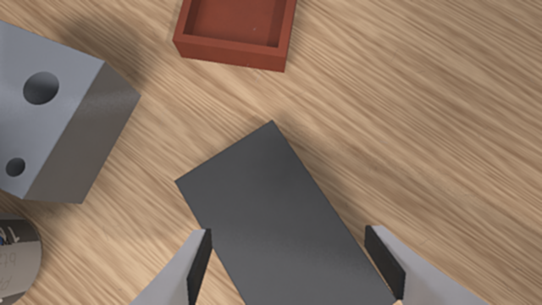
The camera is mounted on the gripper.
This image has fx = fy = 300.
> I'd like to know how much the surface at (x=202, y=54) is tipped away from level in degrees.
90
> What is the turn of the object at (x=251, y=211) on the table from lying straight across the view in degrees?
57
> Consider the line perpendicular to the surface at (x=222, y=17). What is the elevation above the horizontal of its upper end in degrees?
90
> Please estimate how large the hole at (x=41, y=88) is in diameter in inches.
1
